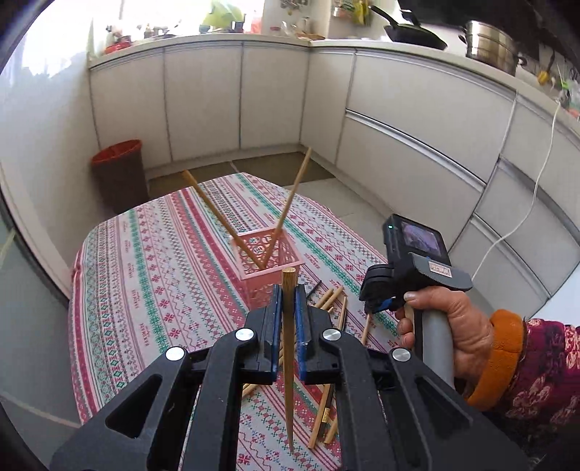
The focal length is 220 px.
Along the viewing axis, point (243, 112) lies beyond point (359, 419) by 106.1 cm.
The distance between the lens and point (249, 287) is 26.1 cm.
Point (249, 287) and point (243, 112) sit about 115.3 cm from each other.
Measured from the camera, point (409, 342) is 17.8 cm away.
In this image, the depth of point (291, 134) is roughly 135.4 cm.
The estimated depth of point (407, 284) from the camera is 18.7 cm.
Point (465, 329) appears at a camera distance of 13.8 cm.
